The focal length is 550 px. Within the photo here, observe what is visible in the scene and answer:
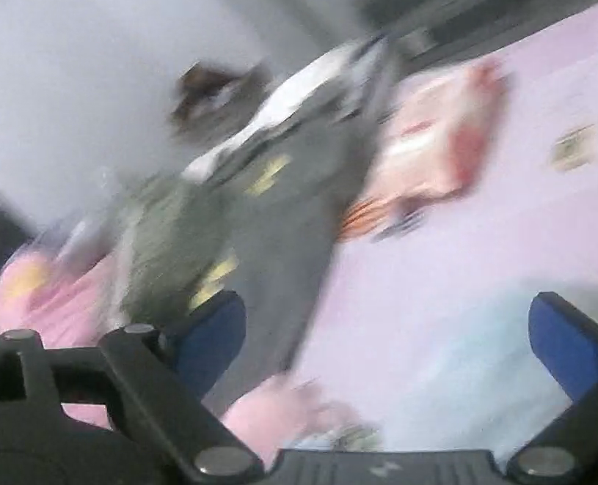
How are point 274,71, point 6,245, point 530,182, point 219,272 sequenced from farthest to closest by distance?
point 274,71 > point 6,245 > point 219,272 > point 530,182

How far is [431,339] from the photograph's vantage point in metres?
0.445

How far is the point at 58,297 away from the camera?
3.160 feet

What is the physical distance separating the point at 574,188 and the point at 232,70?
296.7cm

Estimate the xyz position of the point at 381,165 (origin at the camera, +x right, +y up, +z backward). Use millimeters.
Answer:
(89, 84, -585)

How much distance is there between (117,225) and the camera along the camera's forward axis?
1.032m

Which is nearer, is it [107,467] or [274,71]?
[107,467]

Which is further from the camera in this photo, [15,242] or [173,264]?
[15,242]

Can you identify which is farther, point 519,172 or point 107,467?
point 519,172

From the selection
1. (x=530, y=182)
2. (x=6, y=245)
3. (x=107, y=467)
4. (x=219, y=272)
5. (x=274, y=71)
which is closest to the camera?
(x=107, y=467)

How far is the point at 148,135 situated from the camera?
3098mm

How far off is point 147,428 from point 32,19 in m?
3.303

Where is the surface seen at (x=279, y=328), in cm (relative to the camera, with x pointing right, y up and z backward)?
(-2.2, -9.0, -57.0)

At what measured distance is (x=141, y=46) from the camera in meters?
3.140

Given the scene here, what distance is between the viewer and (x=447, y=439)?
0.245 metres

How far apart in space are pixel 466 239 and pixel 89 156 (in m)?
2.746

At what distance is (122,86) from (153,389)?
324.6 cm

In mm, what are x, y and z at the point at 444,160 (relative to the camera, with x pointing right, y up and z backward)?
(140, 79, -511)

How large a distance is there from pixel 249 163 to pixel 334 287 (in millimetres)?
457

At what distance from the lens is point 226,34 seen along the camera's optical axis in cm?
294.0

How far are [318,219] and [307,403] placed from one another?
22.1 centimetres

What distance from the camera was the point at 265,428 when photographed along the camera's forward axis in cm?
44.6

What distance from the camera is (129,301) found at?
2.387 feet
